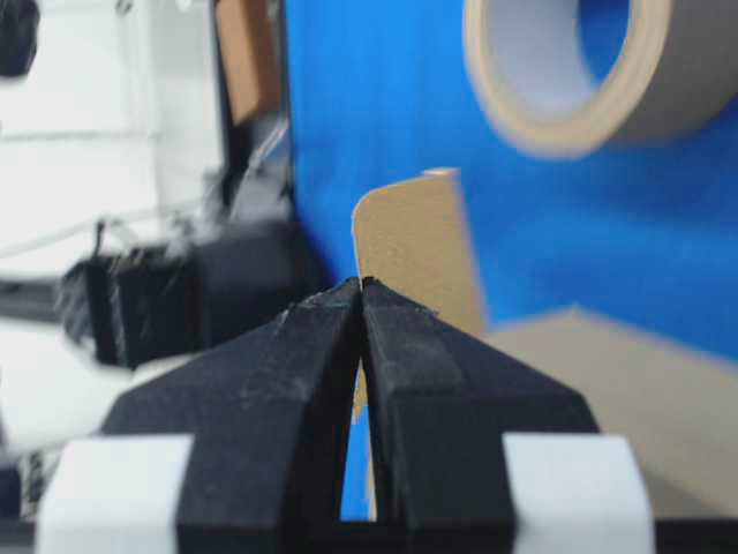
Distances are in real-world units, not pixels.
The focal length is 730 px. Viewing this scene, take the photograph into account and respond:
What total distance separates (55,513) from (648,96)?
202 millimetres

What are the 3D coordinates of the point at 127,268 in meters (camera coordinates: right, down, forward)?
(-0.158, -0.003, 0.508)

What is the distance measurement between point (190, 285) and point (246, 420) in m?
0.469

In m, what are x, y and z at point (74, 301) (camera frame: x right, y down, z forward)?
(-0.200, 0.021, 0.521)

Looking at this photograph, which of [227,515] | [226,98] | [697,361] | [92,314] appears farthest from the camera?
[226,98]

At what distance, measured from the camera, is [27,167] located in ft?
7.186

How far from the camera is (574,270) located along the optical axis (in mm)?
304

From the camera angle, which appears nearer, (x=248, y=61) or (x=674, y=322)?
(x=674, y=322)

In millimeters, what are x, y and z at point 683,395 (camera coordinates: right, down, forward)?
(104, 39, 233)

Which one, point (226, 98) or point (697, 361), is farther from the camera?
point (226, 98)

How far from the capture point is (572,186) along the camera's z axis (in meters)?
0.300

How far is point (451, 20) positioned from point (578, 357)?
0.182 m

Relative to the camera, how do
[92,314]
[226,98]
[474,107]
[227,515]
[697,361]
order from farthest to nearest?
[226,98]
[92,314]
[474,107]
[697,361]
[227,515]

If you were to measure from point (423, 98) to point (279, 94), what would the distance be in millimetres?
195

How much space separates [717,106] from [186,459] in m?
0.219

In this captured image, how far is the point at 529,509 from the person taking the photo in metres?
0.063

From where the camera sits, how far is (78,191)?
7.303 feet

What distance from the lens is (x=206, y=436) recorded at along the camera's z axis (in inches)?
2.78

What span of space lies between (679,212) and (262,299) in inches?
12.82

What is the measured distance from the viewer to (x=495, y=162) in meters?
0.342

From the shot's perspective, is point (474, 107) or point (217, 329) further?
point (217, 329)

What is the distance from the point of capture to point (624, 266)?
28.0 cm

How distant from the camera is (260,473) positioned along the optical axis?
0.216 ft
